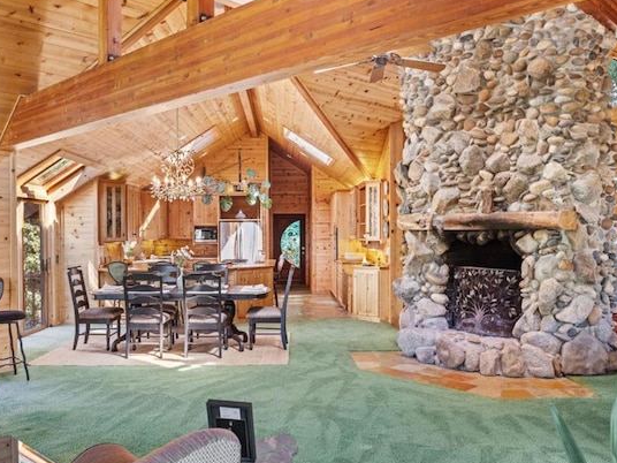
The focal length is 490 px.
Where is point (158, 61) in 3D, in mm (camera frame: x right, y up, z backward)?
(-1045, 1181, -3395)

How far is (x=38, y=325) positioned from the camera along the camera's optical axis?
740 cm

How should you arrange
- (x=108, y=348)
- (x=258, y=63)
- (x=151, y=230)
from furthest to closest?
(x=151, y=230) → (x=108, y=348) → (x=258, y=63)

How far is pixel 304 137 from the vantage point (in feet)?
29.9

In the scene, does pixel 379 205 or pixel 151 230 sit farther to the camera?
pixel 151 230

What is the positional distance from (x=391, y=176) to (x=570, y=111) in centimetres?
304

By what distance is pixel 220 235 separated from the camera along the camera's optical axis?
36.6ft

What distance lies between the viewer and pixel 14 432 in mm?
3469

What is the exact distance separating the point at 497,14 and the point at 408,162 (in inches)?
160

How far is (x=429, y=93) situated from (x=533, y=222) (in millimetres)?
1881

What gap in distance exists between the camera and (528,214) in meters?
4.89

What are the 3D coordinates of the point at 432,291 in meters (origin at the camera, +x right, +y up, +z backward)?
(1.43, -0.70, -5.75)

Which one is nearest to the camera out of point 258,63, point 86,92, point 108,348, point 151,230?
point 258,63

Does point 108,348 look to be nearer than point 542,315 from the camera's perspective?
No

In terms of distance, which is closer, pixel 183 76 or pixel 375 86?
pixel 183 76

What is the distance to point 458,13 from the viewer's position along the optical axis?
6.76 feet

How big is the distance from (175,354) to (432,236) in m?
3.31

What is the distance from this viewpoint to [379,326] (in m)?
7.52

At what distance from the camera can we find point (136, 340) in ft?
21.4

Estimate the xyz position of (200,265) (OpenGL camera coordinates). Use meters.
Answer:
(-1.56, -0.49, -7.11)

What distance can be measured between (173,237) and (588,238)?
875cm

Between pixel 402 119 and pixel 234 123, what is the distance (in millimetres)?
3895

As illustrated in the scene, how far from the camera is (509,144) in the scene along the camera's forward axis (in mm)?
5142
